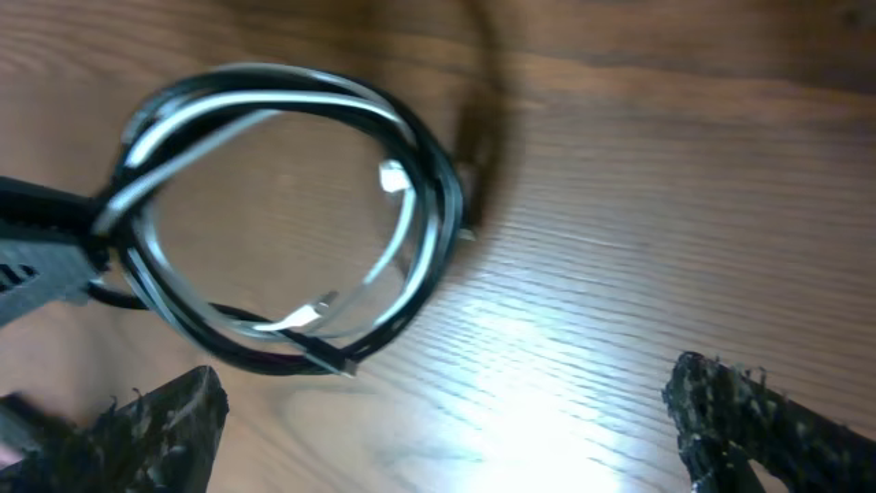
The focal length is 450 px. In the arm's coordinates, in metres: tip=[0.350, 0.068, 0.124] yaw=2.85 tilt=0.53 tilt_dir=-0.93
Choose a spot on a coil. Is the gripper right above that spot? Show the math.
Coil: pixel (426, 178)
Where the gripper would land: (555, 285)
Offset right in the picture ≈ -0.042 m
Offset up in the picture ≈ 0.050 m
Picture right, in the arm's axes = (cos(yaw), sin(yaw)) = (cos(2.85), sin(2.85)) = (-0.958, 0.287)
Picture up, in the arm's axes = (-sin(yaw), cos(yaw)) = (-0.287, -0.958)
Move = offset right × picture right + offset up × picture up = -0.042 × (-0.958, 0.287) + 0.050 × (-0.287, -0.958) = (0.026, -0.060) m
Goal = tip + move = (0.350, 0.068) + (0.026, -0.060) = (0.376, 0.008) m
Distance to move = √(0.026² + (-0.060)²) = 0.065 m
Lined up (within 0.02 m)? 0.065 ≥ 0.02, so no
